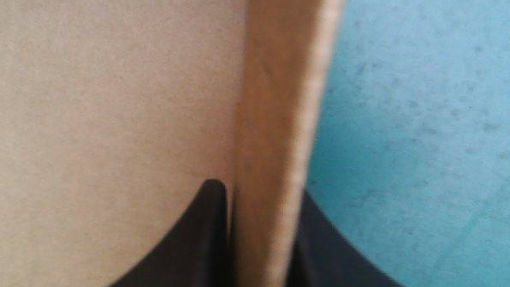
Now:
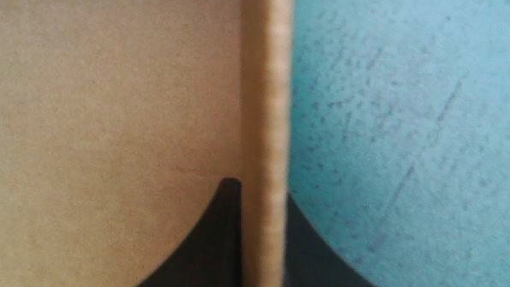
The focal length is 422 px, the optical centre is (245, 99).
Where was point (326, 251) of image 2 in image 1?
on the gripper
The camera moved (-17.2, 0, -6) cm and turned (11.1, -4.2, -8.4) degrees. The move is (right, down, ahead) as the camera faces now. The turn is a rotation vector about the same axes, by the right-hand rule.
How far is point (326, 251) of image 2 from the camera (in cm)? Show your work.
Match in image 1: it moves with the camera, so can't triangulate
Depth by eye ≈ 8.3 cm
